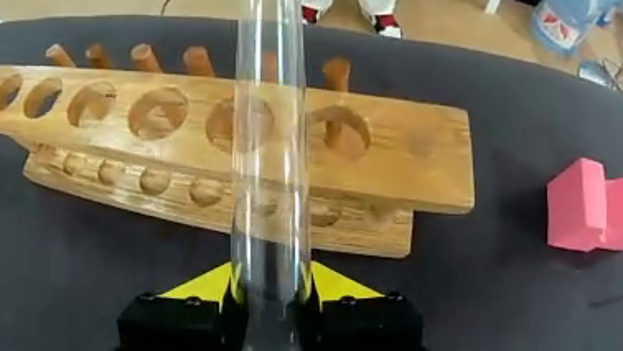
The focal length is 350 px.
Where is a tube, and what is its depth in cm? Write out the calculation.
Pixel: (267, 238)
Opposite edges: (231, 252), (308, 251)
Size in pixels = √((308 − 231)² + (252 − 251)²) = 77 px
Real size ≈ 2.1 cm
Depth = focal length × real size ÷ size in pixels = 350 × 2.1 ÷ 77 = 9.5 cm
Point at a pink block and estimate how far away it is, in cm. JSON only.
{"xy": [576, 191], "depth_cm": 14.0}
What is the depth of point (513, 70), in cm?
22.2
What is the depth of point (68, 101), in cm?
11.8
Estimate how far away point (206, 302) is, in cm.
7.7
